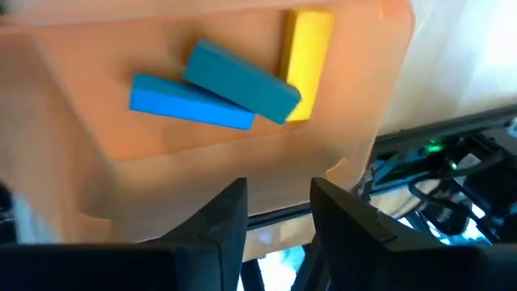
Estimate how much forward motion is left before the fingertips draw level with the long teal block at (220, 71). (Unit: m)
approx. 0.064 metres

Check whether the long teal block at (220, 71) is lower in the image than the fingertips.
no

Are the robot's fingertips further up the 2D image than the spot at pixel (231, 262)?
yes

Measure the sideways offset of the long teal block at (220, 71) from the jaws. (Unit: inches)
left: 1.3 inches

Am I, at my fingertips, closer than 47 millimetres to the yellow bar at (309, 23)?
no

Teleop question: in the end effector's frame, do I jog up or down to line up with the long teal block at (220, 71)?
up

